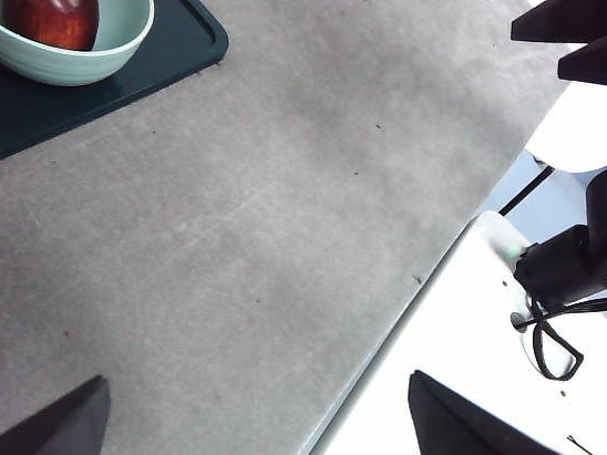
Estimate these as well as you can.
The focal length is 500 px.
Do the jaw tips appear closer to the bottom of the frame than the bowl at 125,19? yep
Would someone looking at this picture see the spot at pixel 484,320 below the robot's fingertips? nope
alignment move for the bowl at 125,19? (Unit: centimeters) left 9.5 cm, up 10.9 cm
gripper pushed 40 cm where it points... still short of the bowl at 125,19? nope
